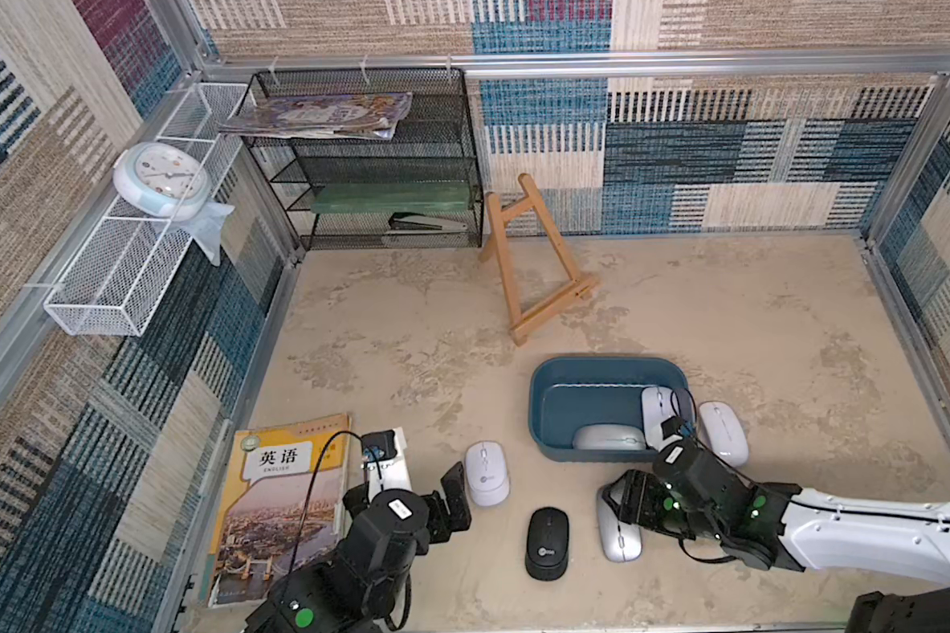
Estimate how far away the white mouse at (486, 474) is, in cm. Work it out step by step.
Endpoints: (486, 439), (486, 508)
Physical size ≈ 10.0 cm
Size in the image = 508 − 439 = 69 px
Focal length ≈ 610 px
Depth = focal length × physical size / size in the image = 610 × 10.0 / 69 = 88.4 cm
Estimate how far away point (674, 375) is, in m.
0.95
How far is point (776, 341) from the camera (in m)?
1.08
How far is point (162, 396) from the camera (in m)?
0.87
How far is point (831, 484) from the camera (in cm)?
91.0
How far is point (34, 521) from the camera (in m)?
0.66
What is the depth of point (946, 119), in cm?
102.5
